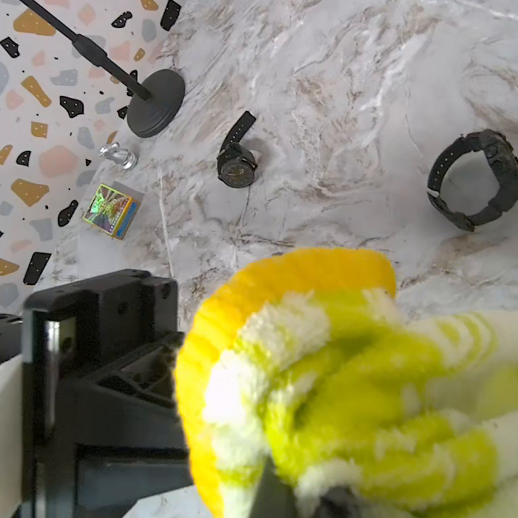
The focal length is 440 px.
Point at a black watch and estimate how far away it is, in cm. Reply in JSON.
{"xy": [488, 142], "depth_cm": 36.0}
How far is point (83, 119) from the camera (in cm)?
77.2
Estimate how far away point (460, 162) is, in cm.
41.9
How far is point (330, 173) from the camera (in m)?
0.490
